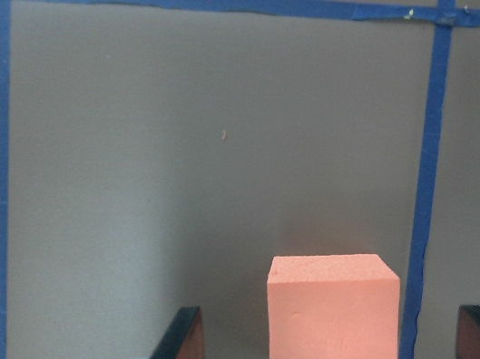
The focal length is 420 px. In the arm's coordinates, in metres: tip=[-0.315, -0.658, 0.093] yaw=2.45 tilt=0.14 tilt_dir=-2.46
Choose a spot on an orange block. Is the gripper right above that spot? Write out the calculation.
Orange block: pixel (333, 304)
Where the gripper would land: (323, 299)
Offset right in the picture: about 0.004 m
Offset up in the picture: about -0.002 m
Picture right, in the arm's axes = (cos(yaw), sin(yaw)) = (cos(2.45), sin(2.45)) = (-0.770, 0.638)
Picture up, in the arm's axes = (-sin(yaw), cos(yaw)) = (-0.638, -0.770)
Move = offset right * picture right + offset up * picture up = 0.004 * (-0.770, 0.638) + (-0.002) * (-0.638, -0.770) = (-0.002, 0.004) m
New position = tip + move = (-0.315, -0.658) + (-0.002, 0.004) = (-0.317, -0.654) m
Distance to move = sqrt((-0.002)^2 + 0.004^2) = 0.004 m
Lined up (within 0.02 m)? 0.004 < 0.02, so yes
